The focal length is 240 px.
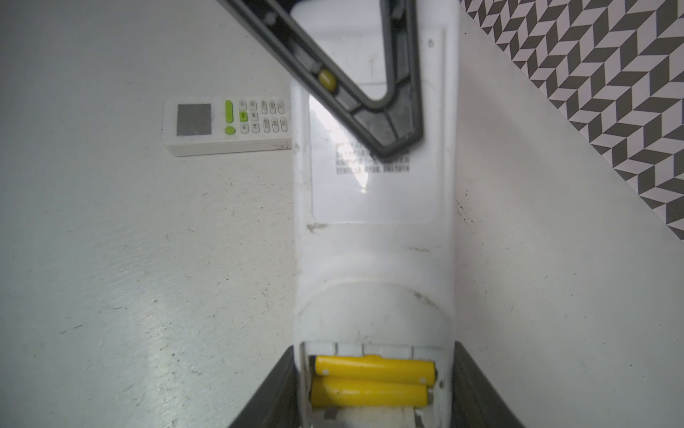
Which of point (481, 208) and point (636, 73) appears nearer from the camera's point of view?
point (481, 208)

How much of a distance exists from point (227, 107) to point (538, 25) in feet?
1.632

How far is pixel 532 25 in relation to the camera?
0.406 m

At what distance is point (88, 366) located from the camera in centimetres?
14.7

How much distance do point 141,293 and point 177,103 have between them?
0.564ft

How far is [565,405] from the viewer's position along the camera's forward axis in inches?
7.47

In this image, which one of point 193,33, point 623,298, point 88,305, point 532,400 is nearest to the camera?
point 88,305

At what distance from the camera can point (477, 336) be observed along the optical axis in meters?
0.201

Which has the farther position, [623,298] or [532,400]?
[623,298]

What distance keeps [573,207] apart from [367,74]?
1.123ft

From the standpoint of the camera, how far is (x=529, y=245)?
256 millimetres

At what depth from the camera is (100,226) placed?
0.598 ft

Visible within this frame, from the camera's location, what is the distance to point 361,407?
0.248 feet

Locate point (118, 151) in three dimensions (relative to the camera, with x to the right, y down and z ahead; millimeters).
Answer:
(-221, -62, 212)

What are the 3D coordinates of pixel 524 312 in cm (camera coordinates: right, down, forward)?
(14.3, 7.5, 22.0)

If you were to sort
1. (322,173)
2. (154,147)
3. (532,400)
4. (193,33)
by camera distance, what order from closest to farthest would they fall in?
(322,173) < (532,400) < (154,147) < (193,33)

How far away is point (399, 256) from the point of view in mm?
77

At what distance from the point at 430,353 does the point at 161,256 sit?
0.678 feet

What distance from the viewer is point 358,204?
0.079 m

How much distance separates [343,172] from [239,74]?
294 mm

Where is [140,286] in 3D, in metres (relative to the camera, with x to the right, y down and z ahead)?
(-0.163, 0.041, 0.170)

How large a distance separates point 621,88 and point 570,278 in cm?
28.9

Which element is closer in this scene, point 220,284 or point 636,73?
point 220,284
